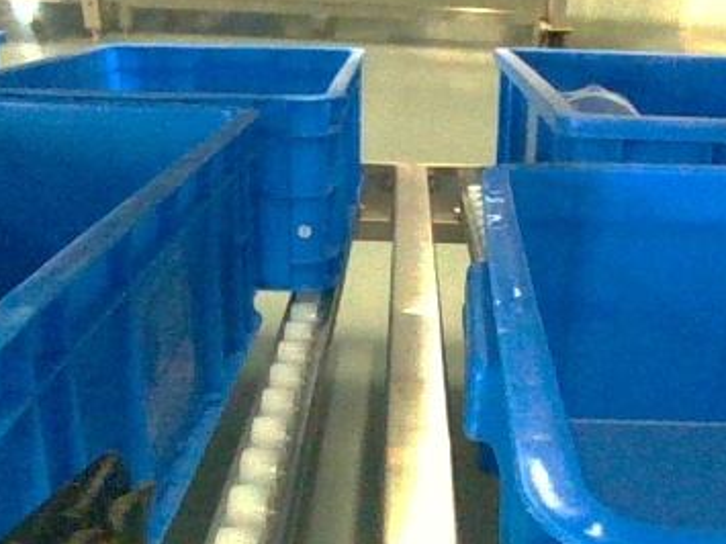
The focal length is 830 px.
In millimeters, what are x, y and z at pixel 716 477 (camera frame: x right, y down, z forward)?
(195, 114, 441)

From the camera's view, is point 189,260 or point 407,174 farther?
point 407,174

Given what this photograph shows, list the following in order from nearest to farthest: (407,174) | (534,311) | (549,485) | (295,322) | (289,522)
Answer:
1. (549,485)
2. (534,311)
3. (289,522)
4. (295,322)
5. (407,174)

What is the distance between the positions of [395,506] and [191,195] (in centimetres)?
19.7

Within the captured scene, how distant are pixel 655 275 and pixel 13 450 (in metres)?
0.342

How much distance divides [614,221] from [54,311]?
29.8 centimetres

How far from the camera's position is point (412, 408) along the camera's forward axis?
0.531 m

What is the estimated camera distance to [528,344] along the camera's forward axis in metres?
0.245

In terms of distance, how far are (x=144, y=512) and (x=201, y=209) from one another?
1.213ft

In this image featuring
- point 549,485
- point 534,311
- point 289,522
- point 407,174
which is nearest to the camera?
point 549,485

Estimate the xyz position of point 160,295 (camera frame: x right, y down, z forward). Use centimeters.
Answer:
(-9.3, 1.1, 38.7)

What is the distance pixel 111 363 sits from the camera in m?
0.328

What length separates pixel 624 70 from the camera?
3.240 feet

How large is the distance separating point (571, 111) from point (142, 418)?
0.384 m

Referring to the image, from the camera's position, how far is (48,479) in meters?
0.265

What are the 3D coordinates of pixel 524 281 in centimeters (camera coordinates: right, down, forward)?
(5.8, 0.3, 29.0)

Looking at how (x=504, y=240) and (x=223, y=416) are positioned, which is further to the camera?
(x=223, y=416)

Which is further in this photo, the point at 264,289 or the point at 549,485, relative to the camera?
the point at 264,289

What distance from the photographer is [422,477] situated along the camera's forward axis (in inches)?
18.13

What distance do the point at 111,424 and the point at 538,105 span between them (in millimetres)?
448

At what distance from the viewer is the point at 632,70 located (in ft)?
3.241

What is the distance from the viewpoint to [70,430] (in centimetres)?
28.8

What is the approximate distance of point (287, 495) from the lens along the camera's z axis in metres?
0.447
